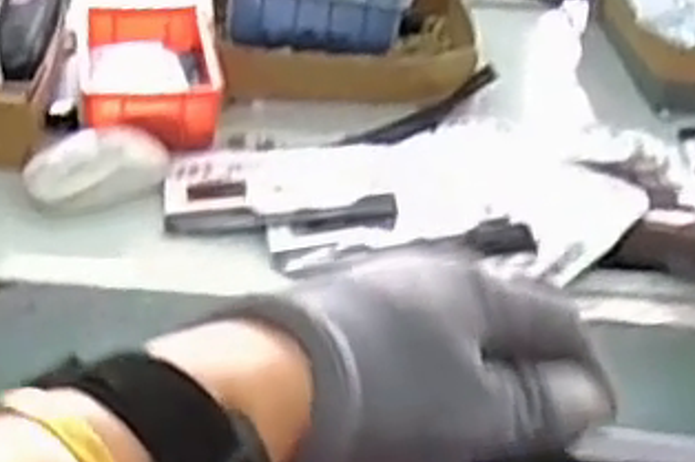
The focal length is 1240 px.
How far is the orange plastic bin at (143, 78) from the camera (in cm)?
91.1
